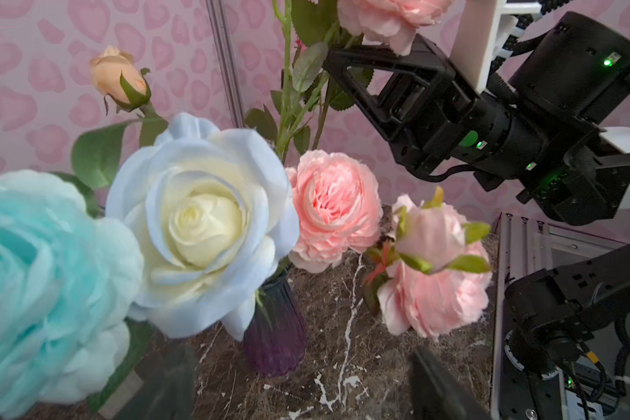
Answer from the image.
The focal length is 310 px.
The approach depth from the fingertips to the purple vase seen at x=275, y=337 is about 23.9 cm.
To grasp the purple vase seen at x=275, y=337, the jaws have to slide left.
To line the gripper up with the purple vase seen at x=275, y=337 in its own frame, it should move 3.6 cm to the left and 29.1 cm down.
